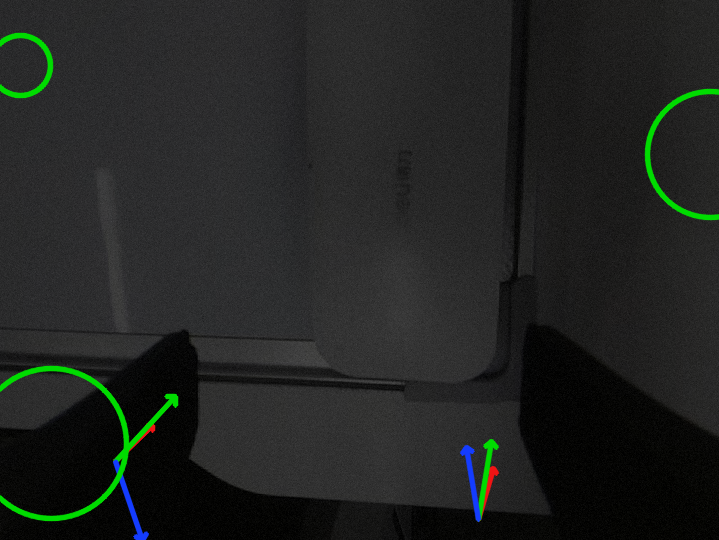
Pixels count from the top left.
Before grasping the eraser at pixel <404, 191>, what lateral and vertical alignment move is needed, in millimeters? Right: 17 mm, up: 17 mm
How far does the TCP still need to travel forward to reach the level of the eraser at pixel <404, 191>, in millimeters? 69 mm
